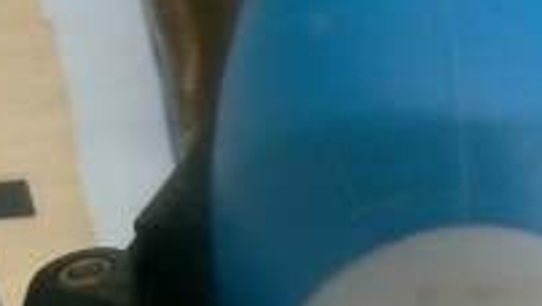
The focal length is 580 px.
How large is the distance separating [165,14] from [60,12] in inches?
8.28

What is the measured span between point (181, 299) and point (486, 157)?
0.151 ft

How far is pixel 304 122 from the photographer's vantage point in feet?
0.23

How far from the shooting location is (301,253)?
0.07 m

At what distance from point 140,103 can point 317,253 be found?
238mm

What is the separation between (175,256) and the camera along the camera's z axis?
82mm

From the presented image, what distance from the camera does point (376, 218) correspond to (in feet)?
0.21

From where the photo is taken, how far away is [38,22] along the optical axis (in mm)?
299

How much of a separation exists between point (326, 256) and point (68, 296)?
31mm

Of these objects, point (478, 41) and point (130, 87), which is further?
point (130, 87)

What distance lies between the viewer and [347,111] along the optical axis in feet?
0.22

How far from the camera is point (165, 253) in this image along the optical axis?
8.2 centimetres

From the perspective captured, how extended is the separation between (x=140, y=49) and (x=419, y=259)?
245mm

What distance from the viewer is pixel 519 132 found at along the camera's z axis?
62 millimetres

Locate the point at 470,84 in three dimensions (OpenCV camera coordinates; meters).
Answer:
(0.023, -0.008, 0.064)

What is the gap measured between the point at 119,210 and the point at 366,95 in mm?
269

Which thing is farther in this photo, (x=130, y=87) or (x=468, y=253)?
(x=130, y=87)

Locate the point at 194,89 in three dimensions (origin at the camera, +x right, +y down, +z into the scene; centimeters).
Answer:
(-1.3, -1.1, 10.6)

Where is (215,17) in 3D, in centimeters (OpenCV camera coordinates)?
(-1.0, -2.6, 11.3)

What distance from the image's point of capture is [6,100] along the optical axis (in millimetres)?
320
